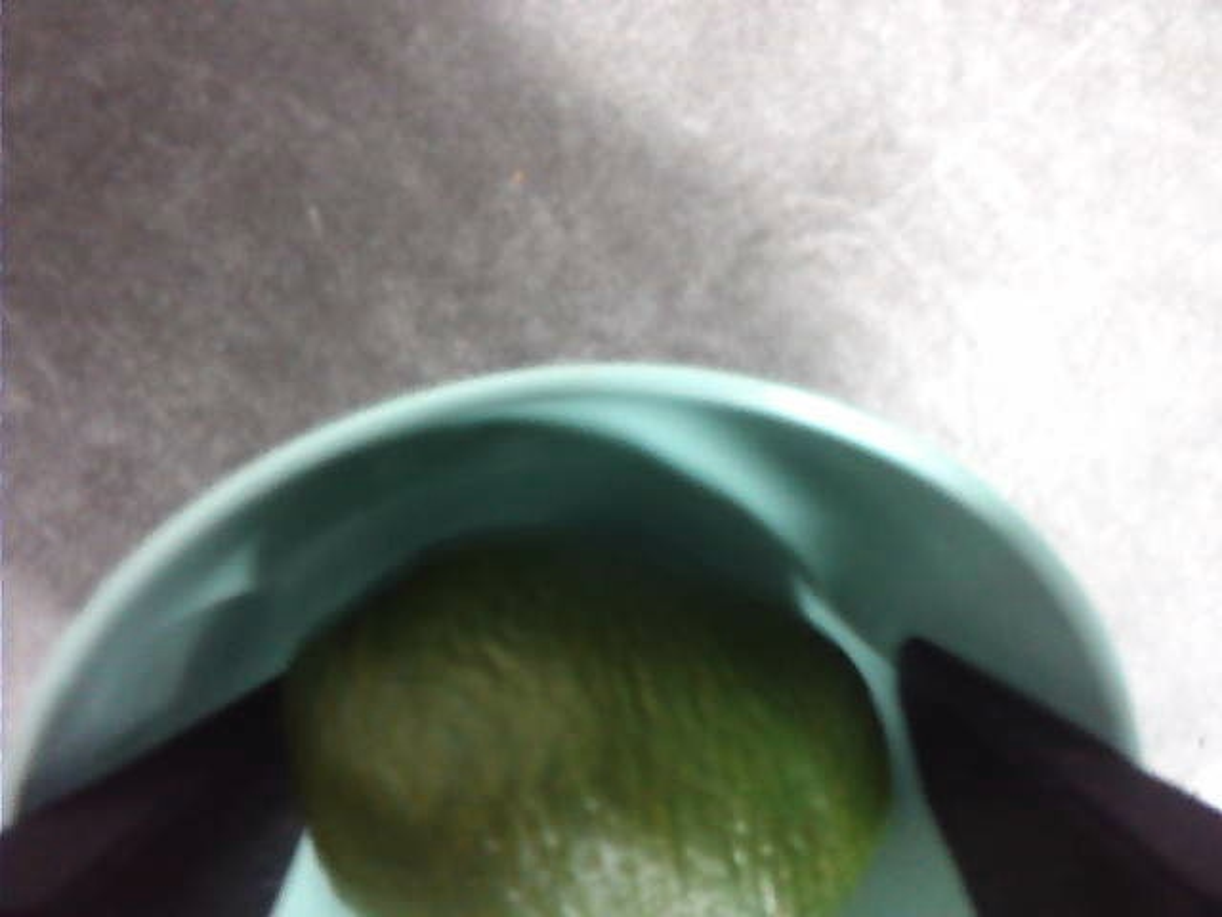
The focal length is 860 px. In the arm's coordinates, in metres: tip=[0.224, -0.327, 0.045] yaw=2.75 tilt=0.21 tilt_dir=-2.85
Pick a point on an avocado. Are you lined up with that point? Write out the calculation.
Avocado: at (581, 734)
Where the gripper would land: (632, 667)
Error right in the picture: about -0.010 m
Error up in the picture: about 0.007 m (as if seen from straight overhead; perspective puts the point's pixel below the landing spot)
Picture right, in the arm's axes = (cos(yaw), sin(yaw)) = (cos(2.75), sin(2.75)) = (-0.924, 0.382)
Picture up, in the arm's axes = (-sin(yaw), cos(yaw)) = (-0.382, -0.924)
Move = error right * picture right + error up * picture up = -0.010 * (-0.924, 0.382) + 0.007 * (-0.382, -0.924) = (0.007, -0.010) m
New position = tip + move = (0.224, -0.327) + (0.007, -0.010) = (0.231, -0.337) m
Distance to move = sqrt(0.007^2 + (-0.010)^2) = 0.012 m
Lined up (within 0.02 m)? 0.012 < 0.02, so yes
